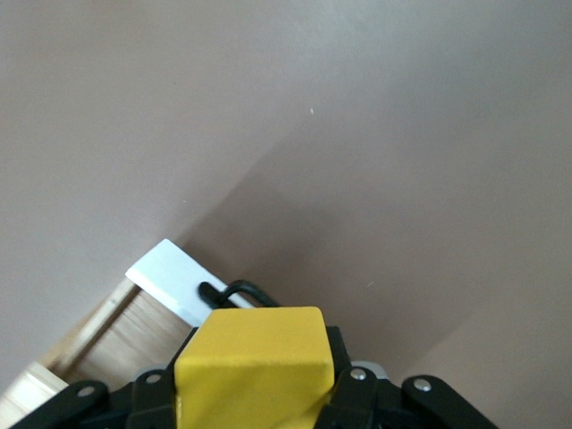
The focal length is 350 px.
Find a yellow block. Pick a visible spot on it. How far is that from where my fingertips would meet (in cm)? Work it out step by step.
Where the fingertips would meet: at (265, 341), depth ≈ 16.4 cm
Yellow block: at (255, 370), depth ≈ 10.6 cm
Ahead = object depth - fingertip depth = 10.6 - 16.4 = -5.8 cm
Right of the fingertips ≈ 0.1 cm
Down from the fingertips ≈ -1.2 cm
Straight-line distance = √(ahead² + right² + down²) = √((-5.8)² + 0.1² + (-1.2)²) = 5.9 cm
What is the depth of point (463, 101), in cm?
40.5
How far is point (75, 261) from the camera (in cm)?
47.0
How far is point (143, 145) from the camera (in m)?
0.432
